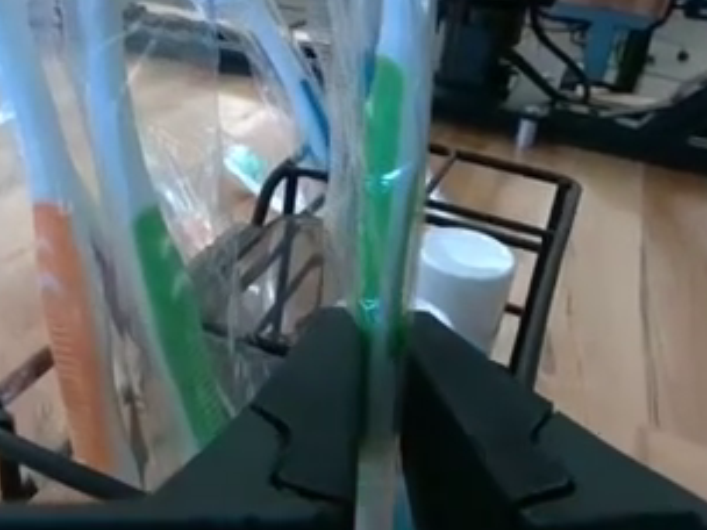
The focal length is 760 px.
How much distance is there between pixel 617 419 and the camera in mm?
256

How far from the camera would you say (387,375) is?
0.10 metres

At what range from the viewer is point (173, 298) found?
116 millimetres

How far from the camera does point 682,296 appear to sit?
1.075 feet

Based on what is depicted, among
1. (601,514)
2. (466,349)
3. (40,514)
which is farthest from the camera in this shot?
(466,349)

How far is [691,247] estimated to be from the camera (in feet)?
1.20

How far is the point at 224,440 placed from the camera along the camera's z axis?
0.225ft

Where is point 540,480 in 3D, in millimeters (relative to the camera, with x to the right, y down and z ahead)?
(15, 17, 63)

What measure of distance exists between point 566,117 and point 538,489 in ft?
1.50

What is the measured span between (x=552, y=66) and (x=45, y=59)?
20.02 inches

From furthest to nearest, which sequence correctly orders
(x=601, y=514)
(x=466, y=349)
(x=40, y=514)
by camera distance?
1. (x=466, y=349)
2. (x=601, y=514)
3. (x=40, y=514)

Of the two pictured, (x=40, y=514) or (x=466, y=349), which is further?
(x=466, y=349)

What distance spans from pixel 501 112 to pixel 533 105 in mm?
21

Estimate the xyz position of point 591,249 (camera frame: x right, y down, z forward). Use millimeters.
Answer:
(109, -7, 354)

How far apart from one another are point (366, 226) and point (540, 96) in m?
0.46

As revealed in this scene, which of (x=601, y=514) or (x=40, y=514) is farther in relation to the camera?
(x=601, y=514)

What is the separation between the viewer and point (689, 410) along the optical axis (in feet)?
0.87

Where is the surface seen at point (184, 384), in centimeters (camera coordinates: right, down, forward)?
(-2.7, 1.9, 11.9)

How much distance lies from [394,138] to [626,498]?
4.9 cm

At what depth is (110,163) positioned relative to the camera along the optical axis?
0.361 ft

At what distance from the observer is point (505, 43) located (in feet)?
1.75

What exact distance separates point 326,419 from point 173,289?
5.1 cm
